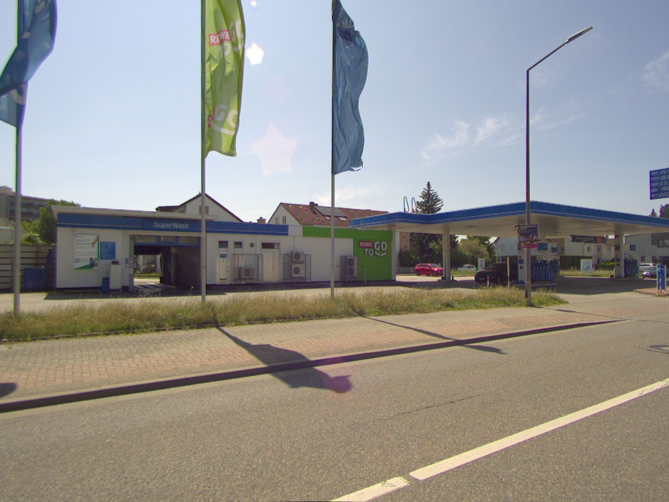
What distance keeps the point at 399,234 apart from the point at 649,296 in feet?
170

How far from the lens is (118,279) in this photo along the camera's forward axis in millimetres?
21350

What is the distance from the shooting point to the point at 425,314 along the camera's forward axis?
37.3 feet

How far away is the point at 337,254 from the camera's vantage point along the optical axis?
98.2ft

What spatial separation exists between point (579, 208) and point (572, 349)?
24221 mm

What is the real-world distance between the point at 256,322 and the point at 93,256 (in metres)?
16.3

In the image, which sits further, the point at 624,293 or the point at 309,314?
the point at 624,293

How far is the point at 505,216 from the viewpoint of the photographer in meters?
28.6

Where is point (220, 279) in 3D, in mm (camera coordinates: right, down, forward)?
(-7077, 1696, 25336)

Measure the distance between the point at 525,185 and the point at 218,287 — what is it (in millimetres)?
16965

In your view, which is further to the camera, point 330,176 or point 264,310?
point 330,176

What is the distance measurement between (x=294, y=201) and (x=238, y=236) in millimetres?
40756

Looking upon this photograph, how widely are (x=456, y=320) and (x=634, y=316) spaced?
5.95m

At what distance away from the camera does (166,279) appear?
3140 centimetres

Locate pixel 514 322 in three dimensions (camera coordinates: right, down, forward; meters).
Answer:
(4.42, 1.70, 10.29)

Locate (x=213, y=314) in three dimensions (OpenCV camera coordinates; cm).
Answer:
(-284, 143, 956)

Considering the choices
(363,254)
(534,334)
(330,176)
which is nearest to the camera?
(534,334)

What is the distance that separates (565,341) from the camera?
8.12 m

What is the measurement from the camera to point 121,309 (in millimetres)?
8891

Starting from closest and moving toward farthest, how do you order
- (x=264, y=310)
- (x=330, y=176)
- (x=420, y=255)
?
(x=264, y=310) → (x=330, y=176) → (x=420, y=255)

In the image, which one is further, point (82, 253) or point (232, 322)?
point (82, 253)

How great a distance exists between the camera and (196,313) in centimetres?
923

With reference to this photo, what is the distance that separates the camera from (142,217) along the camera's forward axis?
74.0 feet
